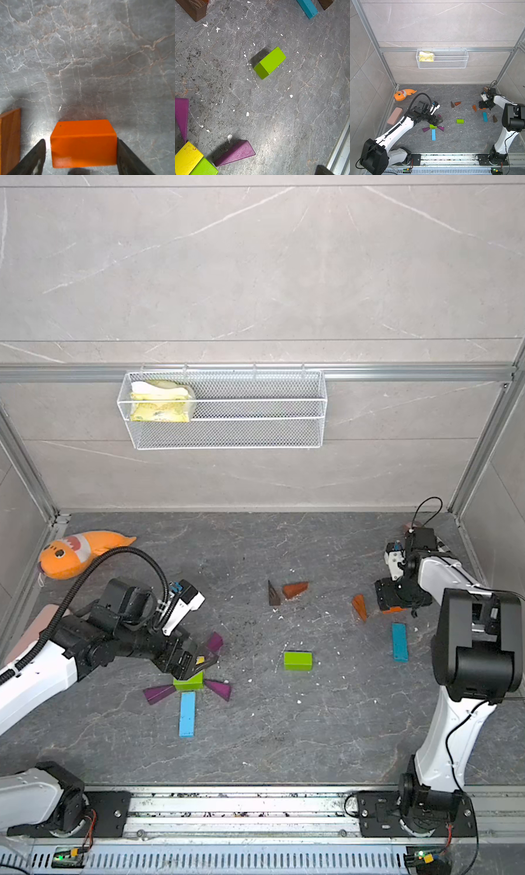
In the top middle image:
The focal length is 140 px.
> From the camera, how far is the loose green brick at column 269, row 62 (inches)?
10.9 in
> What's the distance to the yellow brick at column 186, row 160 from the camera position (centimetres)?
16.8 cm
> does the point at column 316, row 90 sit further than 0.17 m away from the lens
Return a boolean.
True
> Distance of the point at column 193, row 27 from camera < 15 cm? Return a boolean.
False
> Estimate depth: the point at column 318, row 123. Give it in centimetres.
33.3 cm
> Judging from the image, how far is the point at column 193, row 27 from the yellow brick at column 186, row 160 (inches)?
8.5 in
